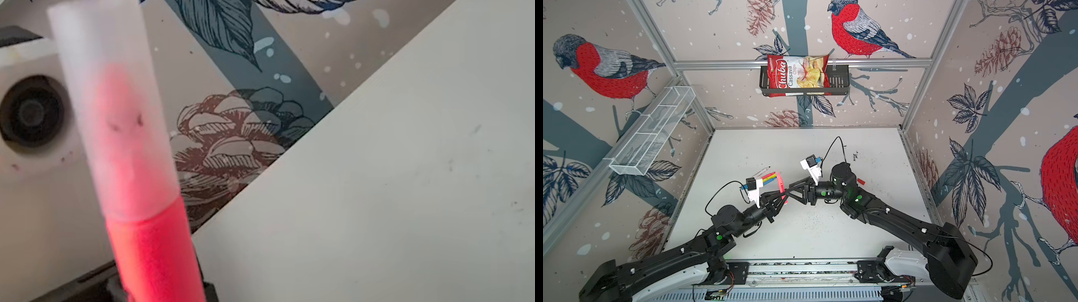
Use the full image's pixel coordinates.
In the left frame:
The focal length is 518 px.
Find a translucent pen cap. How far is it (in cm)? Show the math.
Location: (106, 76)
Edges: (75, 117), (159, 97)
Size in the image = sqrt((159 - 75)**2 + (117 - 97)**2) = 86 px
Physical size ~ 1.4 cm
Depth = focal length * physical size / size in the image = 518 * 1.4 / 86 = 8.4 cm
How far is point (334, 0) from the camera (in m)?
0.658
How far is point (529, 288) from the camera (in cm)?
34.8
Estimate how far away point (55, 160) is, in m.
0.148
